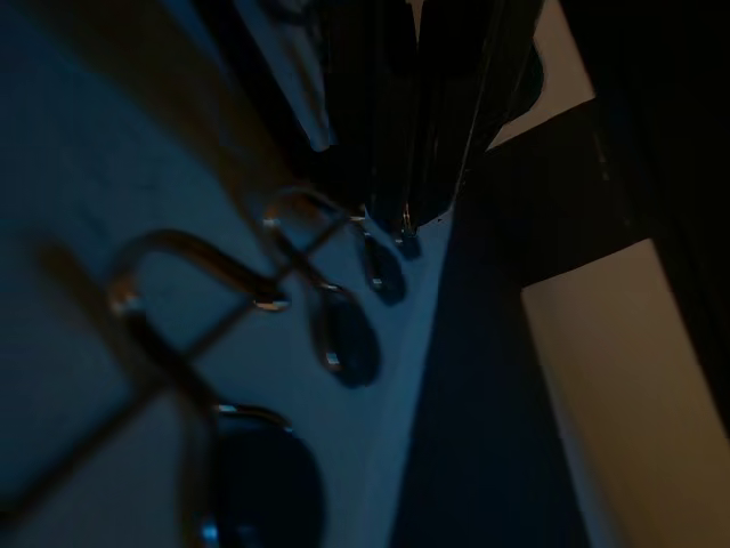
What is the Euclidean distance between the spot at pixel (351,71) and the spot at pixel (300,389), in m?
My estimate is 0.049 m.

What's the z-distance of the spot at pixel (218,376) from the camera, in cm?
Approximately 5.8 cm.

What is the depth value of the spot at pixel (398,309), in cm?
Its depth is about 13.1 cm.

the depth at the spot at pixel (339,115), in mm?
About 72 mm from the camera.

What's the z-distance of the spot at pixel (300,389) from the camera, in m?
Estimated at 0.072 m.

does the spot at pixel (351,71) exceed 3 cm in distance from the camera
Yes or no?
Yes

